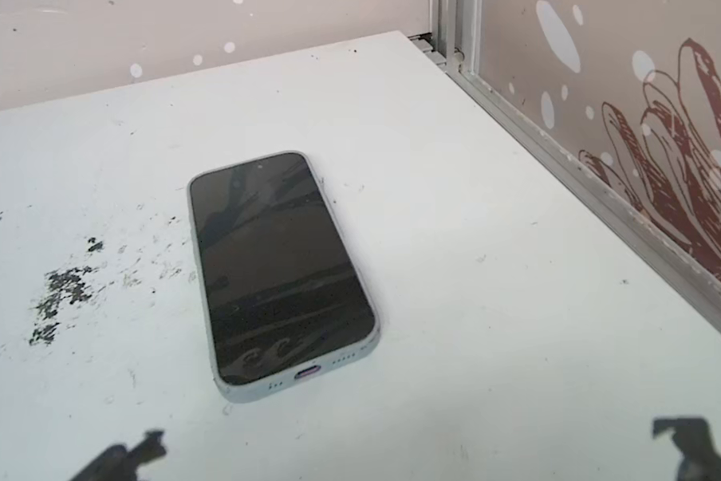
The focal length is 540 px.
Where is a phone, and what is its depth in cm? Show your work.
Pixel: (290, 312)
Edges: (206, 295), (343, 243)
Span in pixels = sqrt((343 - 206)^2 + (295 - 243)^2) = 147 px
Actual span: about 7.0 cm
Depth = focal length * actual span / span in pixels = 540 * 7.0 / 147 = 25.7 cm
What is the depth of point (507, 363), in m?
0.238
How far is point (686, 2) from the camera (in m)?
0.298
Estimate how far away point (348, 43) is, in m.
0.502
